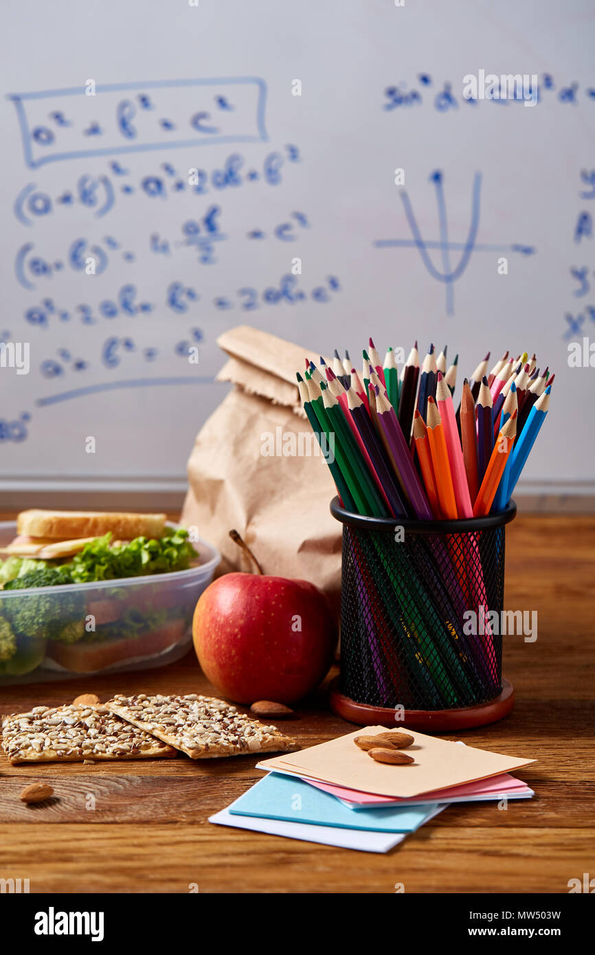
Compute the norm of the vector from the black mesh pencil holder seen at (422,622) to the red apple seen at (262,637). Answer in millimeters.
88
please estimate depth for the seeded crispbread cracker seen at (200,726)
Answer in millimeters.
649
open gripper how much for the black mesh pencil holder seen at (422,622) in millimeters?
79
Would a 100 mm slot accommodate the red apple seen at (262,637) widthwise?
yes
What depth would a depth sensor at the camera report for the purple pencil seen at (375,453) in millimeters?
647
